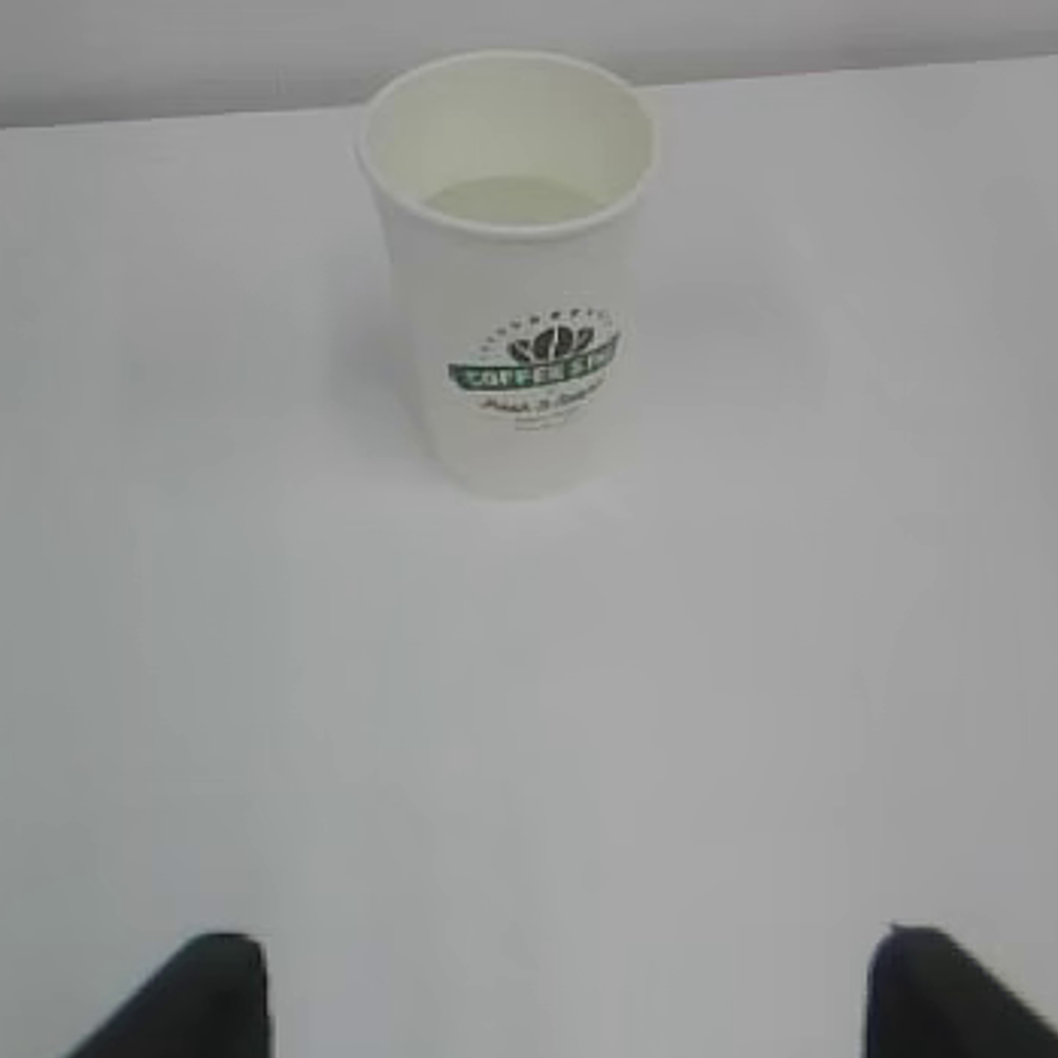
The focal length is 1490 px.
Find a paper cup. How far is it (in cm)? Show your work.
Position in the image: (510, 162)
Endpoints: (507, 53), (507, 495)
Size in pixels = 495 - 53 = 442 px
Actual size ~ 13.2 cm
Depth = focal length * actual size / size in pixels = 1490 * 13.2 / 442 = 44.5 cm
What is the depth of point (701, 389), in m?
0.518
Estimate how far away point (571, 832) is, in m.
0.404
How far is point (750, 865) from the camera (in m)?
0.398
